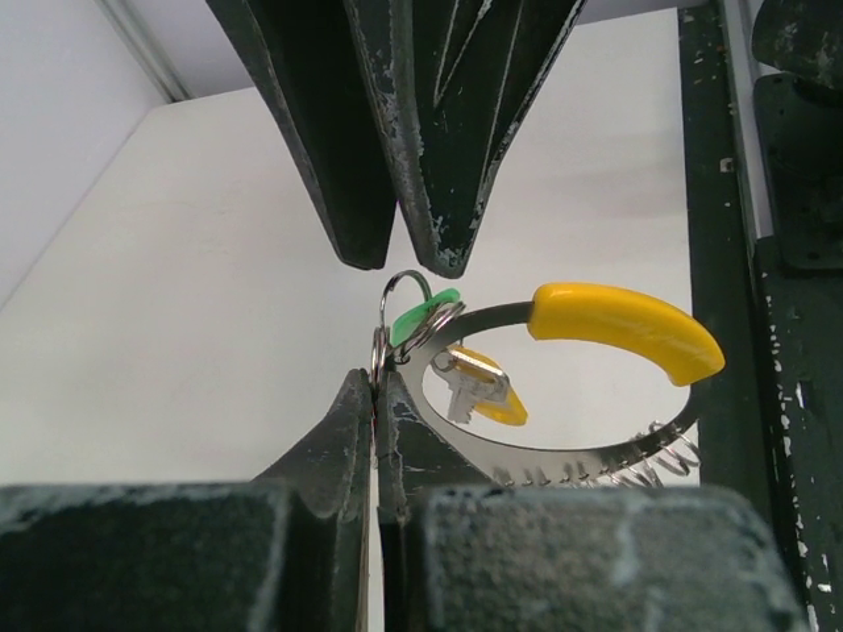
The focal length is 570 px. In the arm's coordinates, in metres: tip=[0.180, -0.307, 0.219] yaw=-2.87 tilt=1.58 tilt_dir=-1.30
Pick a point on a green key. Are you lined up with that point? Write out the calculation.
Green key: pixel (408, 321)
Going straight down, the gripper lands at: (513, 589)
Error right in the image ~ 0.012 m, after correcting for the viewing angle (in raw pixels, the point is left of the landing spot)
Error up in the image ~ 0.016 m
Image right, in the arm's axes = (cos(yaw), sin(yaw)) = (cos(-2.87), sin(-2.87)) = (-0.963, -0.268)
Image up, in the arm's axes = (-sin(yaw), cos(yaw)) = (0.268, -0.963)
Move = error right * image right + error up * image up = 0.012 * (-0.963, -0.268) + 0.016 * (0.268, -0.963) = (-0.007, -0.019) m
New position = tip + move = (0.180, -0.307) + (-0.007, -0.019) = (0.173, -0.326) m
Distance to move = sqrt((-0.007)**2 + (-0.019)**2) = 0.02025 m
Lined up (within 0.02 m)? 0.02025 >= 0.02, so no
